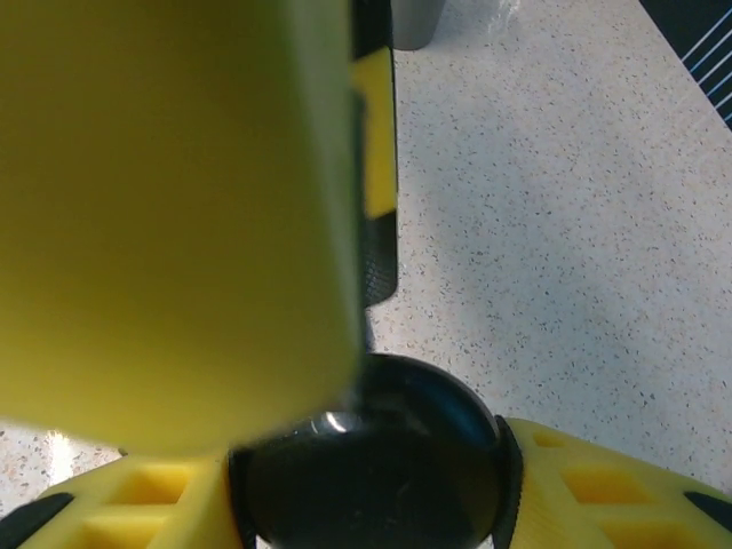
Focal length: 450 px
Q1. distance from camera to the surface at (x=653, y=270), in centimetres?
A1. 39.1

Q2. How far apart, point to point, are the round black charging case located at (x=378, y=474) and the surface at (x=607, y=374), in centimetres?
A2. 33.3

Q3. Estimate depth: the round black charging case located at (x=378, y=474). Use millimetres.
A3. 69

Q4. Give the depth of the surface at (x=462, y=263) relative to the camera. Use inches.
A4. 14.3

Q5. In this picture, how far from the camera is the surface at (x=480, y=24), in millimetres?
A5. 493

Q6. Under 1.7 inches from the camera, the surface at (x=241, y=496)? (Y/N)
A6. N

